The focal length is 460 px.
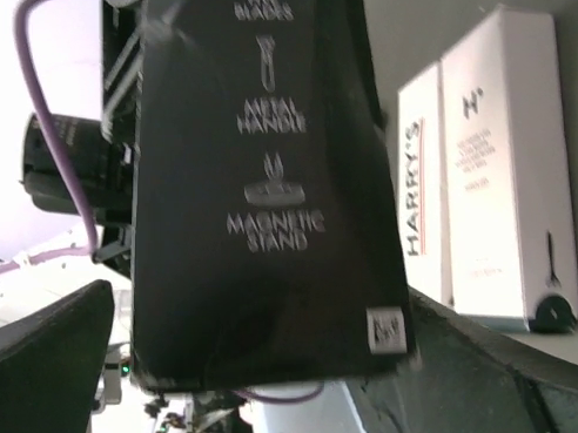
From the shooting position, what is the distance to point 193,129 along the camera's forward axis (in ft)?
0.288

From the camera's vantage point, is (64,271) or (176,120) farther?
(64,271)

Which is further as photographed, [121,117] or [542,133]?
[542,133]

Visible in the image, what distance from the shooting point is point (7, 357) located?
0.080 metres

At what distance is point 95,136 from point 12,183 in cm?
50.4

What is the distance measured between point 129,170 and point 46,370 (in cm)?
23.4

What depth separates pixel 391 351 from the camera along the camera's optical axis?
83 mm

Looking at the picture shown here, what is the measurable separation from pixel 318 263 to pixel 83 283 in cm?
33.9

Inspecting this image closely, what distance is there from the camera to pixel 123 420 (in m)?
2.991

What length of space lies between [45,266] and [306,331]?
0.372 metres

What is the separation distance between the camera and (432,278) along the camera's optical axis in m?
0.305

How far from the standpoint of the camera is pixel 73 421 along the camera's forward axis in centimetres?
10.7

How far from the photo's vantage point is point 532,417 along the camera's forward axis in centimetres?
6.9

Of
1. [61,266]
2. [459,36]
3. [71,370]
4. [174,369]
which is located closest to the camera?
[174,369]

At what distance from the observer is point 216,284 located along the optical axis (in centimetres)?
8.0

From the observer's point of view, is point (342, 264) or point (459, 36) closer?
point (342, 264)

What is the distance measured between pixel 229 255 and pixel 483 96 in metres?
0.228

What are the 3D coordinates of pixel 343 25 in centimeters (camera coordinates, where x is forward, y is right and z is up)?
(10.0, 1.2, 4.1)

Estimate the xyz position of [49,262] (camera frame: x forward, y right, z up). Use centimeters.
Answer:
(38.4, -20.7, -4.0)

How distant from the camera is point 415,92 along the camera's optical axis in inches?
13.39

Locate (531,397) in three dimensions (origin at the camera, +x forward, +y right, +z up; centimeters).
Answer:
(6.9, 3.6, -2.7)

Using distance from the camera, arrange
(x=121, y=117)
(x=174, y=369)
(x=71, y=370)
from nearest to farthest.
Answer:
1. (x=174, y=369)
2. (x=71, y=370)
3. (x=121, y=117)
